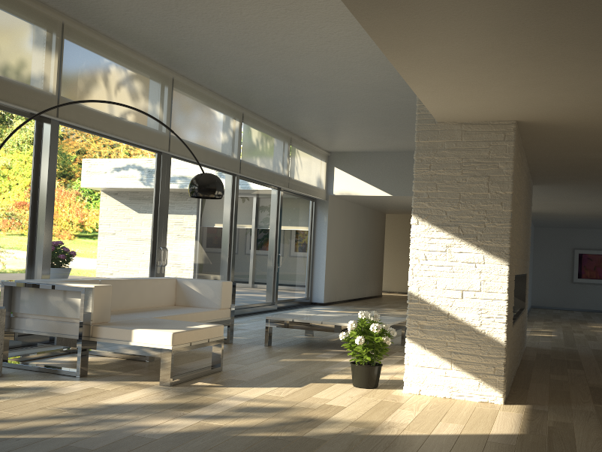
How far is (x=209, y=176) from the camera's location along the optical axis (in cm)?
522

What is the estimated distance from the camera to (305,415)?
3924 mm

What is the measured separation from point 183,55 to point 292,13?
1862mm

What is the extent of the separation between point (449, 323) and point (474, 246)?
57 cm

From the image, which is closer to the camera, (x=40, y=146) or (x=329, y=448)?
(x=329, y=448)

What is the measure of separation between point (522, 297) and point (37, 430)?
5713 mm

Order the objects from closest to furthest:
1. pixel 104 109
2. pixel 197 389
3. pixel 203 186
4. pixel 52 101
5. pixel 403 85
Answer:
pixel 197 389
pixel 203 186
pixel 52 101
pixel 104 109
pixel 403 85

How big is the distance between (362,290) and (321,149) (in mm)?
4358

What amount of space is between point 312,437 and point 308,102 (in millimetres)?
6322

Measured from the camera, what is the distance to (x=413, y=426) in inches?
149

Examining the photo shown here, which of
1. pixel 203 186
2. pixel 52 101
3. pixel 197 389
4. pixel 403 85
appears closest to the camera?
pixel 197 389

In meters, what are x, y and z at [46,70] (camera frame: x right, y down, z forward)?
(-2.27, -1.39, 6.00)

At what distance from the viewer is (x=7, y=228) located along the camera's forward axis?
19.1 feet

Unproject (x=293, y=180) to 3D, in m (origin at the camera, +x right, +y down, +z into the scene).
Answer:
(-0.14, -0.79, 11.57)

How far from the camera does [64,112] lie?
622 cm

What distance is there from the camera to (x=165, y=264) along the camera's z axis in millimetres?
7857

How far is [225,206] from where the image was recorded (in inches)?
370

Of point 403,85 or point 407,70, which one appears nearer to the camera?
point 407,70

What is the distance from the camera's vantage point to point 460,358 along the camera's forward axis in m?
4.62

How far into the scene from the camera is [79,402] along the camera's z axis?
3.99m

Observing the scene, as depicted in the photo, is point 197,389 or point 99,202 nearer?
point 197,389

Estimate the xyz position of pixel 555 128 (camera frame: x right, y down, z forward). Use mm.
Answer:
(1821, -702, 4768)

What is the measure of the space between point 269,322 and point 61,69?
3.14 m
